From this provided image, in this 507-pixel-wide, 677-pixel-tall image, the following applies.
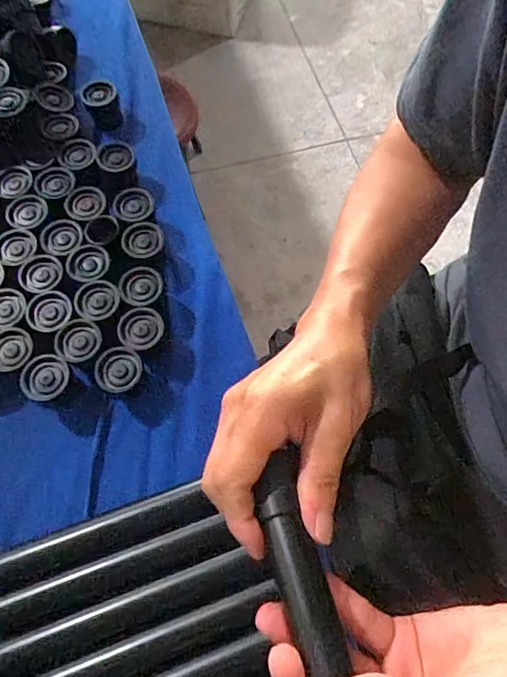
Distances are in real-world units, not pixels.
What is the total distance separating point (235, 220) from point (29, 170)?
2.713 feet

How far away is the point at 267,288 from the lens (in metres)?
1.157

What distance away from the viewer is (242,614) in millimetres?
295

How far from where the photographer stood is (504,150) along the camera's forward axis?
0.268 meters

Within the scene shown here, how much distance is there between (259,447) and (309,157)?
121.3 cm

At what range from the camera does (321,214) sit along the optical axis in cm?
123.3

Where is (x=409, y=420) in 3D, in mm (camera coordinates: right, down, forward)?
(140, 74, 412)

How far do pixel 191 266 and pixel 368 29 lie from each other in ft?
4.798

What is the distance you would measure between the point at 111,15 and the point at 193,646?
1.897 feet

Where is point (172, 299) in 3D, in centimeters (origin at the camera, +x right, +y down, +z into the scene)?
(-6.9, -3.3, 39.3)

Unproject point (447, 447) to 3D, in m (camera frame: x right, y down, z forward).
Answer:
(0.168, 0.094, 0.399)

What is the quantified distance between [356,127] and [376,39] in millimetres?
362

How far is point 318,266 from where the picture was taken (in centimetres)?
119.8

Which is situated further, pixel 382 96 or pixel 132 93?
pixel 382 96

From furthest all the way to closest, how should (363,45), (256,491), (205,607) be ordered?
(363,45), (205,607), (256,491)

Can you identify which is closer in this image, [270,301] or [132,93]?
[132,93]

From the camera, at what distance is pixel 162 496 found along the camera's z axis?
1.063ft

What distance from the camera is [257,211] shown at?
1.224 metres

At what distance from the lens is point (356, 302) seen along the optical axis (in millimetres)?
292

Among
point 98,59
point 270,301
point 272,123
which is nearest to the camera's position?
point 98,59

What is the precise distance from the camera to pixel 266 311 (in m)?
1.122

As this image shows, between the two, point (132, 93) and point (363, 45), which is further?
point (363, 45)

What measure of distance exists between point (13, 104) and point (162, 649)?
428 millimetres
